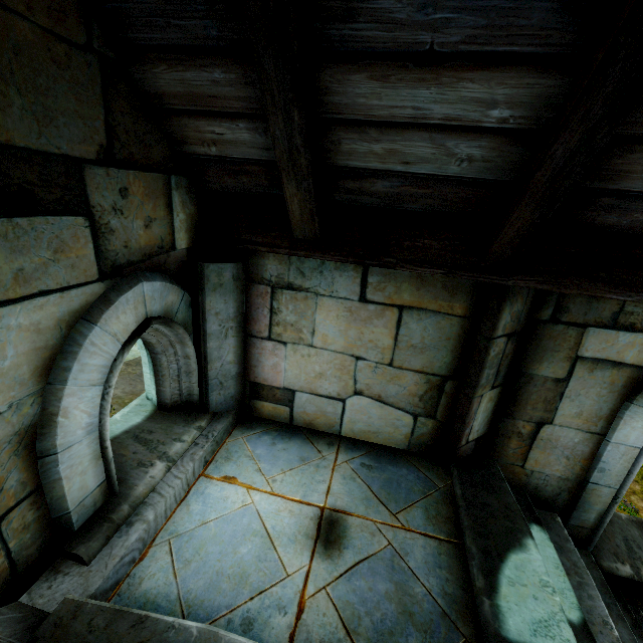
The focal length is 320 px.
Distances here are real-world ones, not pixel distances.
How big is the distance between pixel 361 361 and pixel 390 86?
1.71m

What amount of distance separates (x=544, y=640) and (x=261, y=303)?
243 centimetres

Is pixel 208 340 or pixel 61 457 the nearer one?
pixel 61 457

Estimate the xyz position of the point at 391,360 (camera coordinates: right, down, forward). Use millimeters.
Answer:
(526, 291, 2422)

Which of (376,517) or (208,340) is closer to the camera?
(376,517)

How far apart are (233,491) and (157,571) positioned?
0.57 meters

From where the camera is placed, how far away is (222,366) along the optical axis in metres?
2.50

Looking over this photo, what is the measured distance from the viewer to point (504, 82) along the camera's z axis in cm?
124

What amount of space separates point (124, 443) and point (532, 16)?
2976 mm

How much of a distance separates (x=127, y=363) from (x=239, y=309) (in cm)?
2747

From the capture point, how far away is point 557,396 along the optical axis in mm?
2500

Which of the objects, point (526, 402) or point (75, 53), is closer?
point (75, 53)

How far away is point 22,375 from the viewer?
131 centimetres

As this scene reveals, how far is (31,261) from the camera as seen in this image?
1.27 meters

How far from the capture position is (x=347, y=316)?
2.38 meters

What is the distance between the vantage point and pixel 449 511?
215 cm

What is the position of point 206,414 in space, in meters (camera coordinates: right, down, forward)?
(-0.92, 0.74, 2.56)

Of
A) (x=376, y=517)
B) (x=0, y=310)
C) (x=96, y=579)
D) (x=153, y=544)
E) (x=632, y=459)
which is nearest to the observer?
(x=0, y=310)

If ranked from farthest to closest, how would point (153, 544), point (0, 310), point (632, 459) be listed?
point (632, 459)
point (153, 544)
point (0, 310)

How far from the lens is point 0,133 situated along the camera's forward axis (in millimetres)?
1105

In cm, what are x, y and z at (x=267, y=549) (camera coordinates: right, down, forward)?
(-30, 129, 182)

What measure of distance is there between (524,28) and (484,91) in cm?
21

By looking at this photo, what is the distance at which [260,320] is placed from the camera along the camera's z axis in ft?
8.36
